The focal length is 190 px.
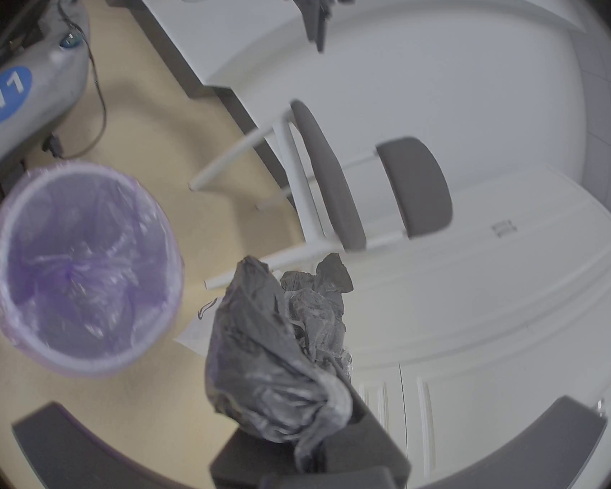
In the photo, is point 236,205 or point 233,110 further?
point 233,110

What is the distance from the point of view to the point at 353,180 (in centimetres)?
114.1

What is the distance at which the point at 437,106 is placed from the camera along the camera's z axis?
0.784 metres

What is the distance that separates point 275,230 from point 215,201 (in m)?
0.409

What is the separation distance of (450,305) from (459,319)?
0.060 m

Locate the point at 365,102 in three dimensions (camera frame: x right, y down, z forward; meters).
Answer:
(0.321, -0.772, 0.841)

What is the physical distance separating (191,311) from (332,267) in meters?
0.487

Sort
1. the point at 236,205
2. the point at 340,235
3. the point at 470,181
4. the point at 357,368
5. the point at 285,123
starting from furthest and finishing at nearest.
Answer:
the point at 470,181
the point at 236,205
the point at 357,368
the point at 285,123
the point at 340,235

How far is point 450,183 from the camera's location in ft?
3.504

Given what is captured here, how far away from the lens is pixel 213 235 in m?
0.609

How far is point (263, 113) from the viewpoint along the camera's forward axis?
91.2cm

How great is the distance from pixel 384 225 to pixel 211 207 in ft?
2.841

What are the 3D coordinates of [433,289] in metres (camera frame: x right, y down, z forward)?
(0.482, 0.162, 0.600)

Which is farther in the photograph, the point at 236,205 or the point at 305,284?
the point at 236,205

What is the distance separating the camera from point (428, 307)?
563mm

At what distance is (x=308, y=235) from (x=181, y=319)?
39.0cm

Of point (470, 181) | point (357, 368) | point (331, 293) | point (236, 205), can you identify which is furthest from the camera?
point (470, 181)

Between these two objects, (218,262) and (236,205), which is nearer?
(218,262)

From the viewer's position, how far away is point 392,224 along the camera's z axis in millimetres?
978

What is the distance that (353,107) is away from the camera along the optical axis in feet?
2.849

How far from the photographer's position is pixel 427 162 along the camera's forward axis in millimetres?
602

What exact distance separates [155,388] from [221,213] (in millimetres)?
600

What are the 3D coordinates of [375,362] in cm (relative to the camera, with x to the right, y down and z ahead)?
(23.2, 38.5, 52.1)
